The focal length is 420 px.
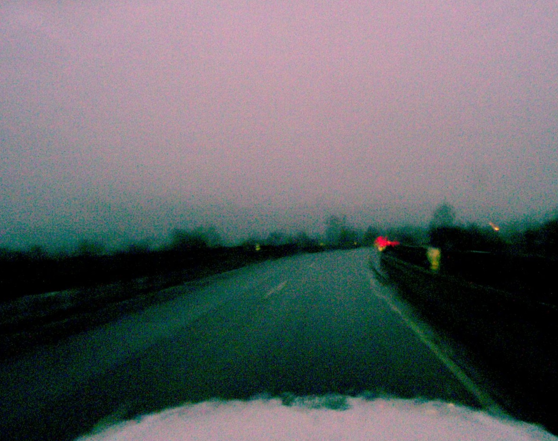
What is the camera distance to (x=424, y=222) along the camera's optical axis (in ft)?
33.7

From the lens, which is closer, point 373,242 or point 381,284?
point 381,284

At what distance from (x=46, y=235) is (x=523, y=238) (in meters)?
38.9

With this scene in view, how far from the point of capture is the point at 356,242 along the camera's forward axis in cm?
7698

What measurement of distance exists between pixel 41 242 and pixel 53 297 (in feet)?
4.07

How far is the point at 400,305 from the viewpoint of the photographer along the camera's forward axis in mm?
9429

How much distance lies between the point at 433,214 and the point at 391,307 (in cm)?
266

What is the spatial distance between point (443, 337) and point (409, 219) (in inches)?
118

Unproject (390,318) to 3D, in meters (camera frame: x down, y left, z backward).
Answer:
(1.85, -2.15, -7.90)

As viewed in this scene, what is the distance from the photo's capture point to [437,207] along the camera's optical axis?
1023 cm

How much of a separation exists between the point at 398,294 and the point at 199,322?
5.76m

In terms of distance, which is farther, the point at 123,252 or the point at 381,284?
the point at 123,252

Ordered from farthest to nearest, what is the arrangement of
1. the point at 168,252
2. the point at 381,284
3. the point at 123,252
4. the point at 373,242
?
the point at 373,242, the point at 168,252, the point at 123,252, the point at 381,284

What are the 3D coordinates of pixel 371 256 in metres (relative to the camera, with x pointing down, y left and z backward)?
(2.44, -6.44, -28.59)

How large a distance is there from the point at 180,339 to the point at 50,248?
5.21m

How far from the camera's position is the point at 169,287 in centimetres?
1364

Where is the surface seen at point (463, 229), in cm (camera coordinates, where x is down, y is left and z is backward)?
(21, -454, -1003)

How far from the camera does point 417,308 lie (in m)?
8.81

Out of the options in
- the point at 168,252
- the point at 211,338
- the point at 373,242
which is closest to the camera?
the point at 211,338

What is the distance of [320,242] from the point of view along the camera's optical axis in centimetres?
5610

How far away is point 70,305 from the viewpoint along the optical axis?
32.9ft

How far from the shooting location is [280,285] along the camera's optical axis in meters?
14.1
